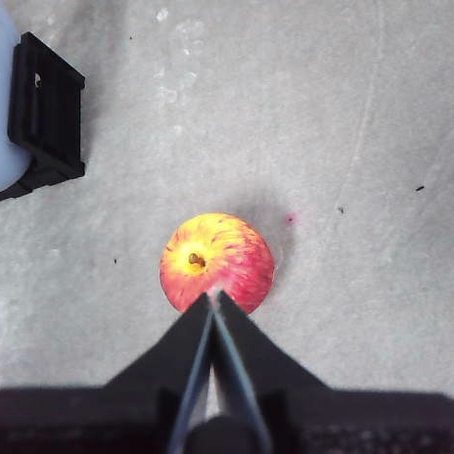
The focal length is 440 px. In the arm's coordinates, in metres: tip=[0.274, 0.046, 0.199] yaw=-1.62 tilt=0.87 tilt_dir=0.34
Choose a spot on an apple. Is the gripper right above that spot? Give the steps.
Apple: pixel (214, 252)
Where the gripper would land: (330, 364)
Error right in the image ≈ -0.054 m
Error up in the image ≈ 0.062 m
Image right, in the arm's axes = (cos(yaw), sin(yaw)) = (cos(-1.62), sin(-1.62)) = (-0.049, -0.999)
Image up, in the arm's axes = (-sin(yaw), cos(yaw)) = (0.999, -0.049)
Move = error right × image right + error up × image up = -0.054 × (-0.049, -0.999) + 0.062 × (0.999, -0.049) = (0.065, 0.051) m
Target = tip + move = (0.274, 0.046) + (0.065, 0.051) = (0.339, 0.097) m
Distance to move = √(0.065² + 0.051²) = 0.083 m
Lined up (within 0.02 m)? 0.083 ≥ 0.02, so no
